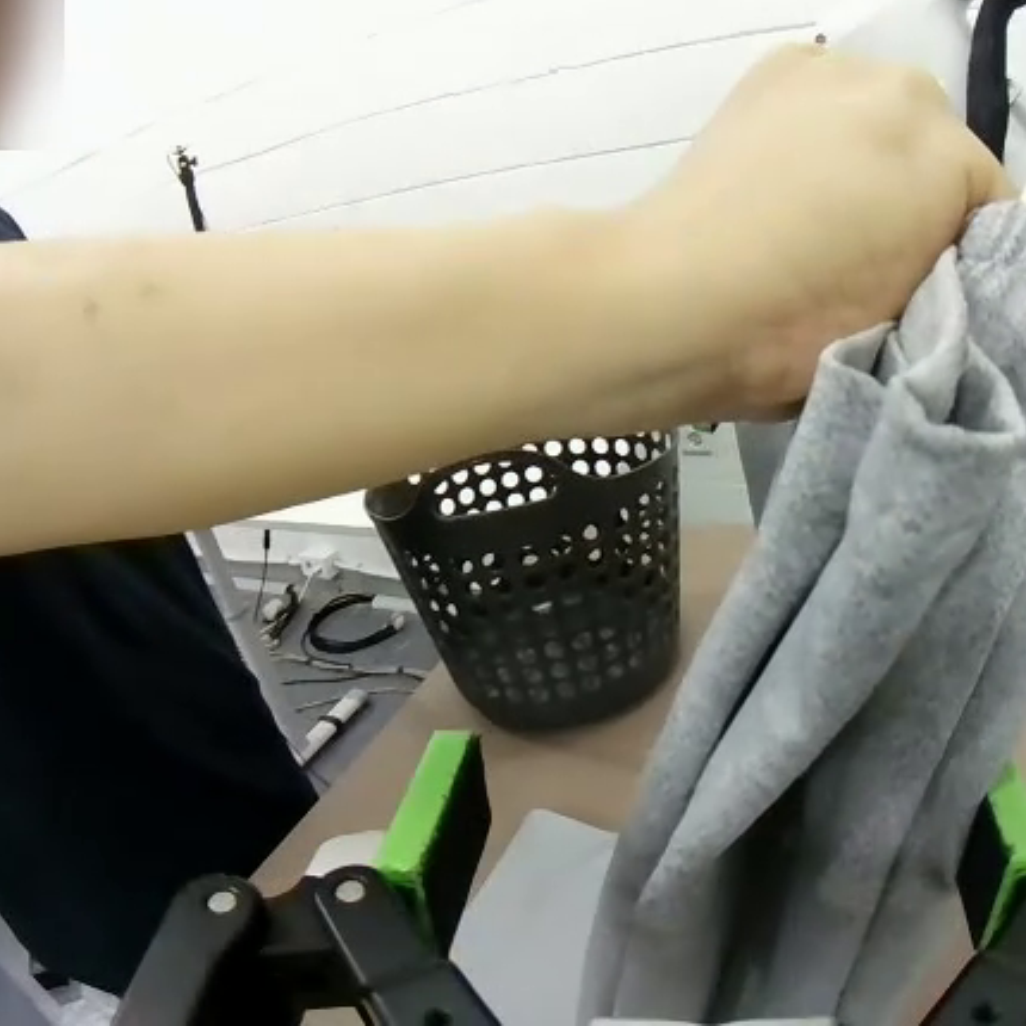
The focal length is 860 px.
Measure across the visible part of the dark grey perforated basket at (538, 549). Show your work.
True size ≈ 19.0 cm
Opposite edges: (423, 621), (676, 551)
Apparent size = √((676 - 423)² + (621 - 551)²) = 263 px
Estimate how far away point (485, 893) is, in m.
0.500
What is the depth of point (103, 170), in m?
2.355
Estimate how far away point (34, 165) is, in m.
2.456
